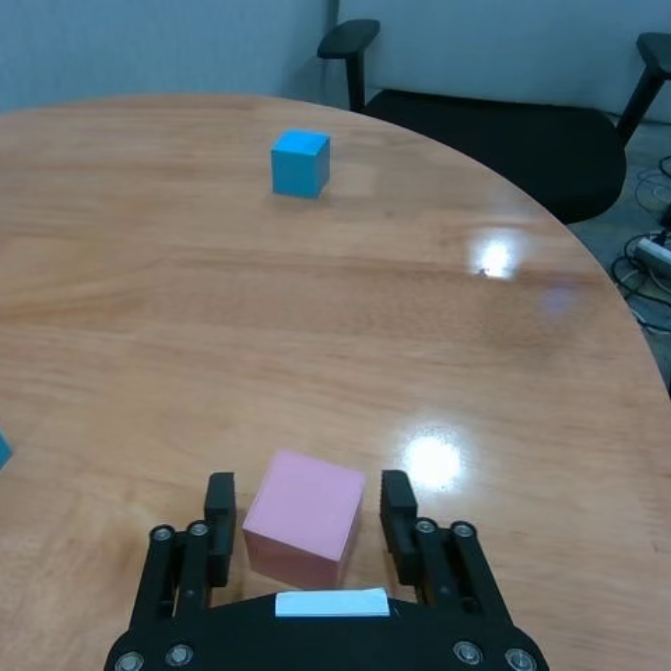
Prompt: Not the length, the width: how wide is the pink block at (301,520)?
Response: 3.0 centimeters.

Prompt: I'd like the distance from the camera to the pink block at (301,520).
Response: 15.9 centimeters.

